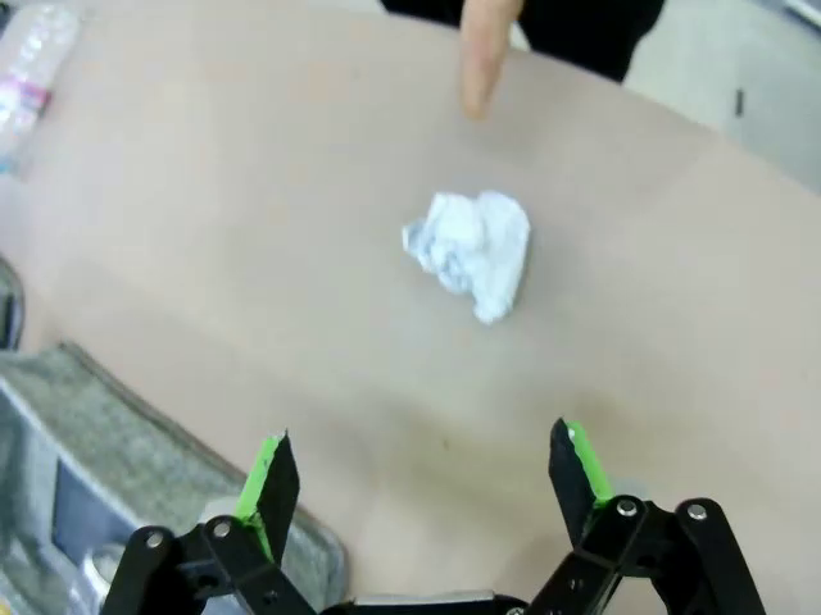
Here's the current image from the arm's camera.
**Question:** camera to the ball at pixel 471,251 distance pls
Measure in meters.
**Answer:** 0.198 meters.

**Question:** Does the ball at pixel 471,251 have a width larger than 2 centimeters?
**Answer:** Yes.

